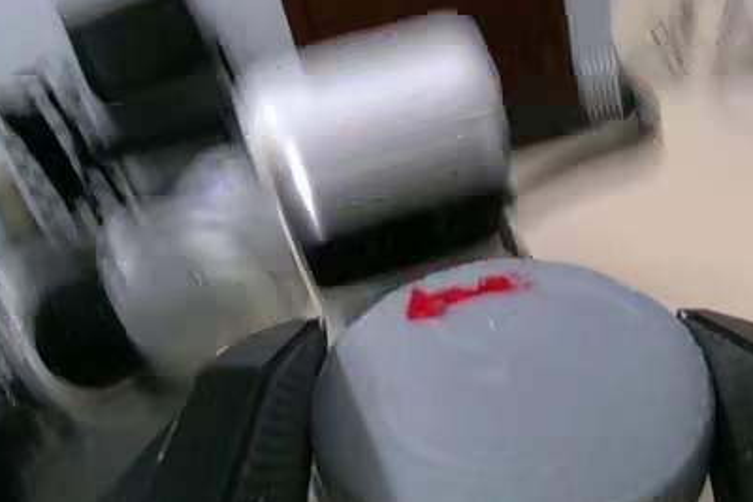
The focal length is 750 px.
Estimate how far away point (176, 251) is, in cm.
23.6
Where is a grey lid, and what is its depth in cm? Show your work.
Location: (514, 440)
Edge pixels: (315, 428), (710, 428)
Apparent size = 710 − 315 = 395 px
Actual size ≈ 4.6 cm
Depth = focal length × actual size ÷ apparent size = 750 × 4.6 ÷ 395 = 8.7 cm
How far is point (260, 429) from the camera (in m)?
0.073
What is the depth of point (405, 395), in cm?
8.8
